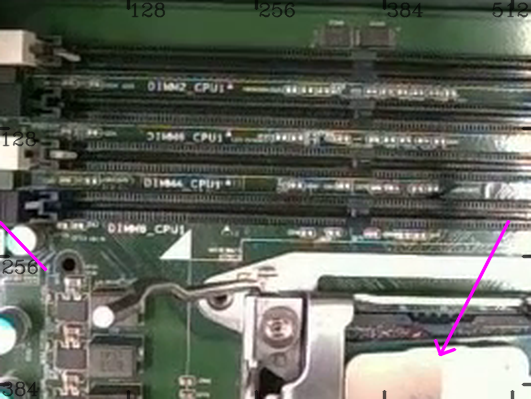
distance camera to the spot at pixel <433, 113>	17 centimetres
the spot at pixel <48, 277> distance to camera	17 centimetres
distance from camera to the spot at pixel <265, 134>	17 centimetres
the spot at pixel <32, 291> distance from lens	17 centimetres
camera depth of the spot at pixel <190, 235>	17 centimetres
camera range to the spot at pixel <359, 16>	17 centimetres
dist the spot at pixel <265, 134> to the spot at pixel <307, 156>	1 centimetre
